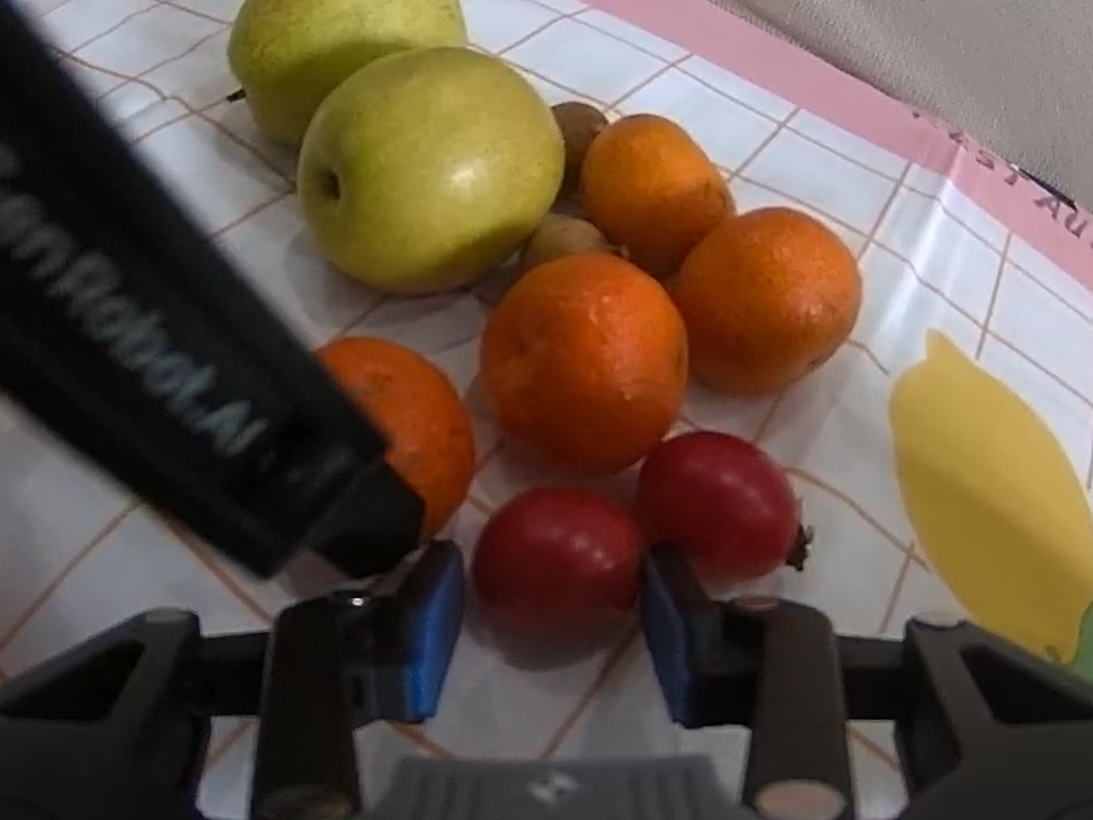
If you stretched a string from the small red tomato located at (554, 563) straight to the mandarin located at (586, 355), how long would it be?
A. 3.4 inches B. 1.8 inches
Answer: B
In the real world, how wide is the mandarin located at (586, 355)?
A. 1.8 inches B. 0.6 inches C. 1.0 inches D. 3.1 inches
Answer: A
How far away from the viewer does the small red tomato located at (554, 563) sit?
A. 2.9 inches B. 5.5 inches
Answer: B
